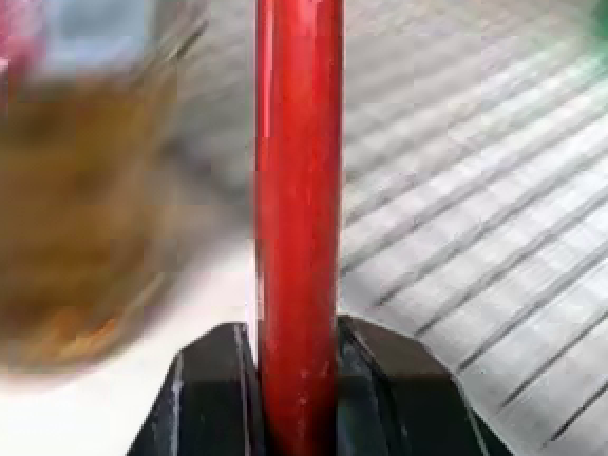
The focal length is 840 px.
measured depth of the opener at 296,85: 0.07 m
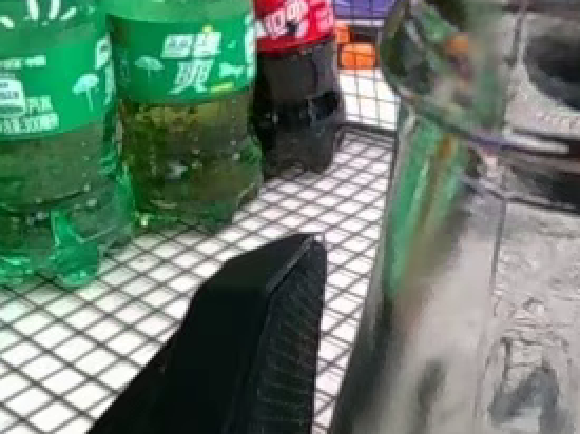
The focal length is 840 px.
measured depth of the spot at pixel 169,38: 0.33 m
